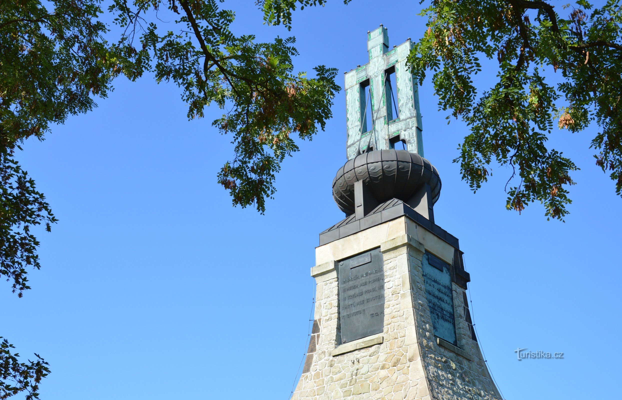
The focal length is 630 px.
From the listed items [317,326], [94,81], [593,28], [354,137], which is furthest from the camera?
[354,137]

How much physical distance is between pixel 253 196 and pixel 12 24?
14.3 ft

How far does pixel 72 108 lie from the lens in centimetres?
1136

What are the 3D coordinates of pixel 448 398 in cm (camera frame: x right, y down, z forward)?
(283, 408, 1295)

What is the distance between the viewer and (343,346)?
567 inches

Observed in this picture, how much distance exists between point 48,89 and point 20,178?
6.47 ft

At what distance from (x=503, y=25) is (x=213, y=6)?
12.0ft

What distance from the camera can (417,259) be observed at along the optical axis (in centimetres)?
1471

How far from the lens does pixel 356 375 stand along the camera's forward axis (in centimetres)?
1376

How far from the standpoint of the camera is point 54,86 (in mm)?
10180

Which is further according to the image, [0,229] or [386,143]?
[386,143]

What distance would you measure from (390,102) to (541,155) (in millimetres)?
9976

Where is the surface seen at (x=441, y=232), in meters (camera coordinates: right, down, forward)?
(3.33, 0.84, 16.02)

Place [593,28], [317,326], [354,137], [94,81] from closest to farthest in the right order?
[593,28], [94,81], [317,326], [354,137]

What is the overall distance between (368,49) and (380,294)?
8483mm

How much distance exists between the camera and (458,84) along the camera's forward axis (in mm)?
8664

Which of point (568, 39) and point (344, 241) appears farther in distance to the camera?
point (344, 241)

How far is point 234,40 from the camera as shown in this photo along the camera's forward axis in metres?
8.12

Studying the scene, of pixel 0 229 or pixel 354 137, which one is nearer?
pixel 0 229

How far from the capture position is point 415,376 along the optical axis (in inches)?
504

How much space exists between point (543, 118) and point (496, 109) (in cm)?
69

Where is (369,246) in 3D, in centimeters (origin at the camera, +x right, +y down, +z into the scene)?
(141, 113, 1527)

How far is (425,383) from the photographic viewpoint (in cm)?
1259
